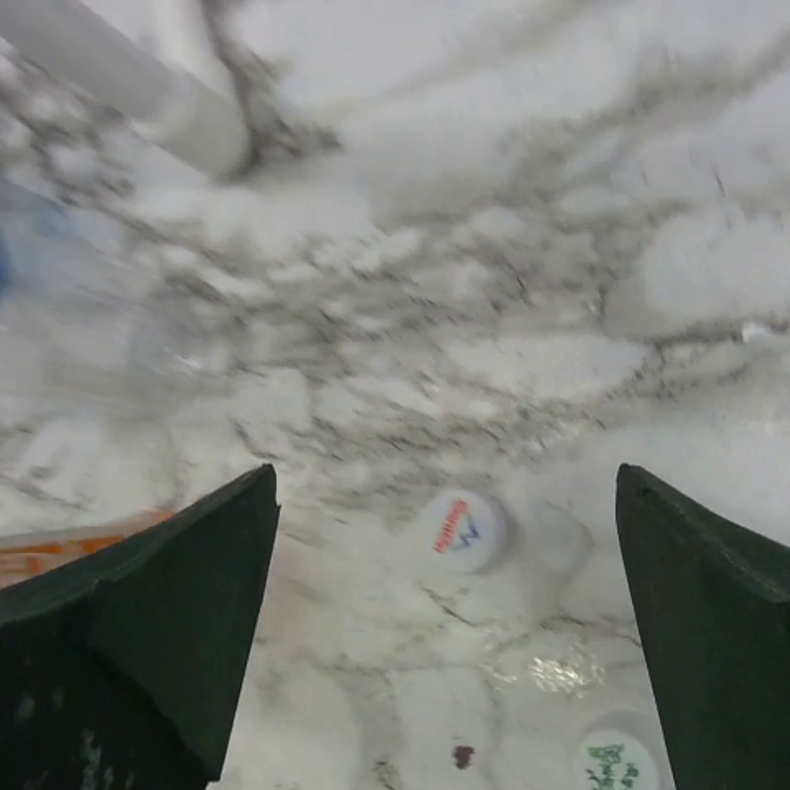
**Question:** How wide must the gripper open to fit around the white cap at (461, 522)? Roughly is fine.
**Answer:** 33 mm.

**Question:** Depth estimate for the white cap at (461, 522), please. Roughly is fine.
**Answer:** 249 mm.

